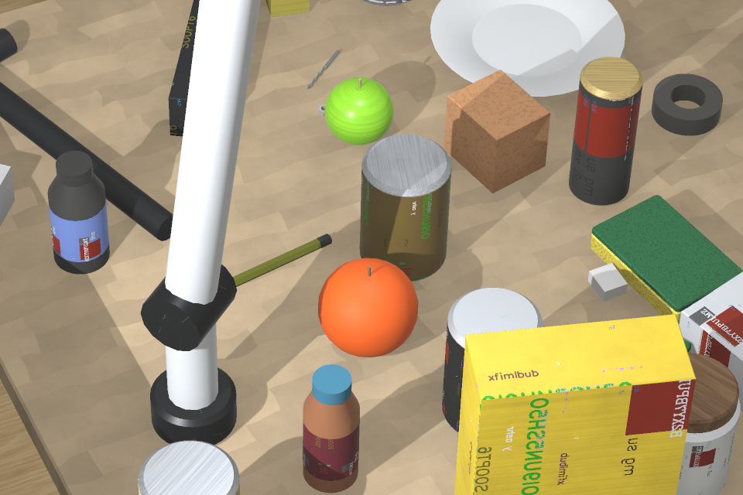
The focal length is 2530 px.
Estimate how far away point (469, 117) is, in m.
2.192
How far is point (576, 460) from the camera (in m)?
1.820
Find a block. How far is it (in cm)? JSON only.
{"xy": [607, 281], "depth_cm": 212.9}
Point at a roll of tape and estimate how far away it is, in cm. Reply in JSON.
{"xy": [683, 116], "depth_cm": 226.4}
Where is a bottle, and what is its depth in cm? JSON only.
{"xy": [78, 215], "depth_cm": 208.8}
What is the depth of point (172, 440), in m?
2.000
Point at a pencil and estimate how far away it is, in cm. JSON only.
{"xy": [282, 259], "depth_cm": 214.4}
